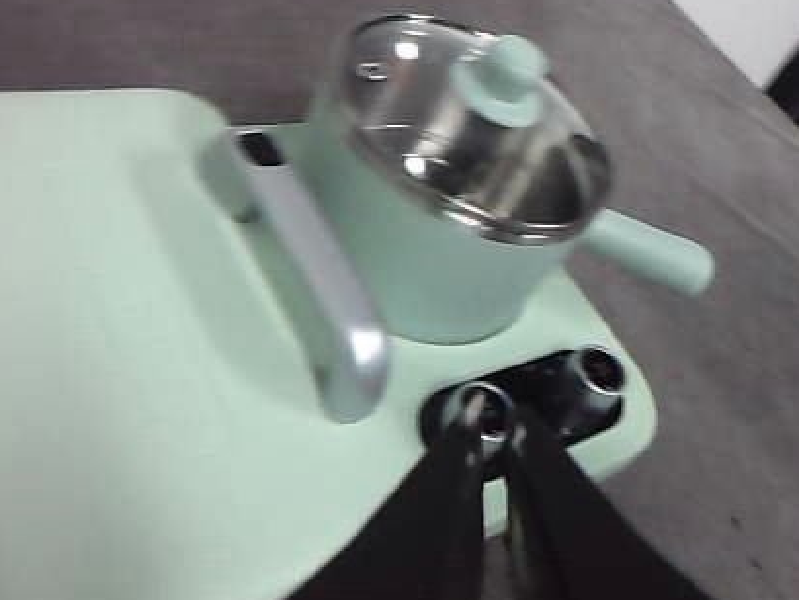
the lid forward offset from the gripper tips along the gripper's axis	312 mm
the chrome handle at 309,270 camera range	352 mm
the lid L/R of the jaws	left
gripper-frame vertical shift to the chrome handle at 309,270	down: 70 mm
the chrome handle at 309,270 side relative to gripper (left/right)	left
